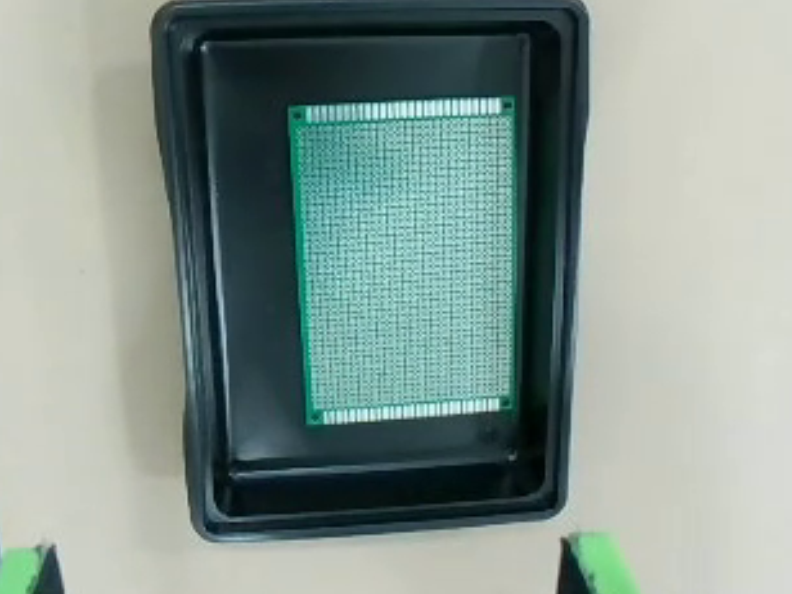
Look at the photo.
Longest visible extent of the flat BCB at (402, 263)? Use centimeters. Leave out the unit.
11.8
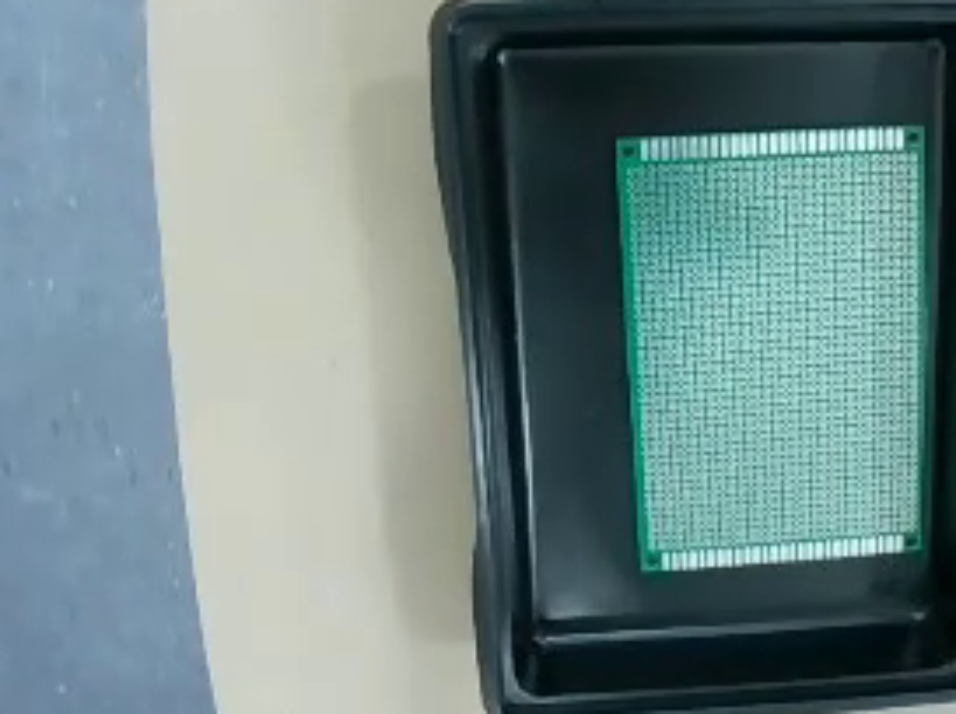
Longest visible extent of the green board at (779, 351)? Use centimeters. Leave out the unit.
11.8
